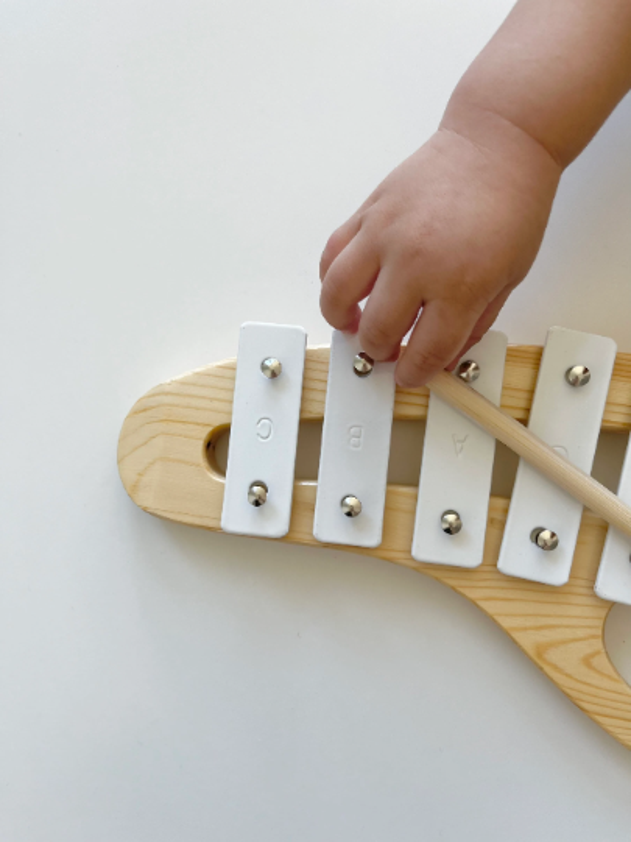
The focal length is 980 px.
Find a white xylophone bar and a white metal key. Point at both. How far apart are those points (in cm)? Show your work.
White xylophone bar: at (458, 468), depth ~ 32.4 cm
White metal key: at (567, 437), depth ~ 32.1 cm
Gap in the image plane ~ 3.7 cm
Depth gap = 32.4 - 32.1 = 0.3 cm
Total distance = sqrt(gap in the image plane**2 + depth gap**2) = sqrt(3.7**2 + 0.3**2) = 3.7 cm
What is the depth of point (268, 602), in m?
0.354
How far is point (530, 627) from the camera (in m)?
0.332
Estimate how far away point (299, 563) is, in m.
0.353
